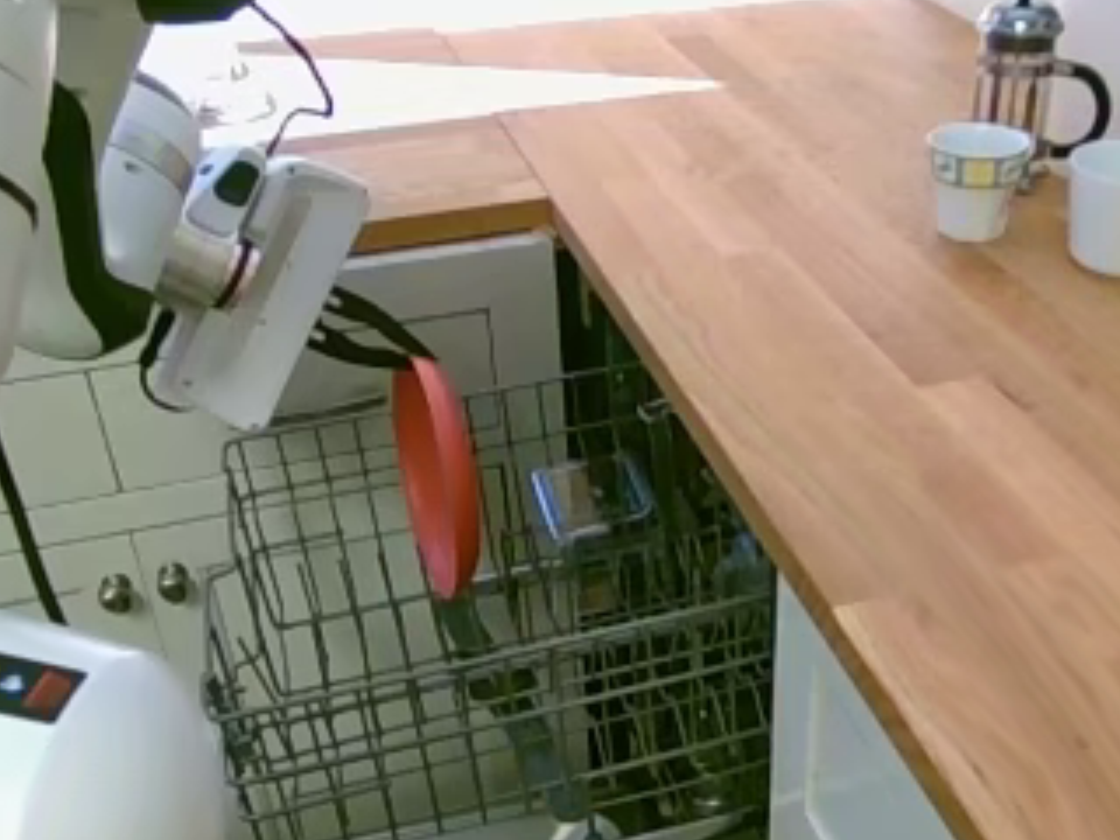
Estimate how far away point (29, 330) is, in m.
0.772
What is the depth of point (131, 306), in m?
0.788
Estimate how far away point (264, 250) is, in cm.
95.4
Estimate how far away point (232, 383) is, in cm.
96.5
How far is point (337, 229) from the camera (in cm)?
97.4
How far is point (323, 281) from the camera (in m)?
0.980
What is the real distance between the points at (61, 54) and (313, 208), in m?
0.339
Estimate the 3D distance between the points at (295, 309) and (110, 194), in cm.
20.4
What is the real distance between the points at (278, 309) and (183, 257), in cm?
8.3
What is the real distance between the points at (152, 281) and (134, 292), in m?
0.020
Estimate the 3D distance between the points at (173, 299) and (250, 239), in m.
0.068
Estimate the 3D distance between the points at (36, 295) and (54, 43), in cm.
18.0
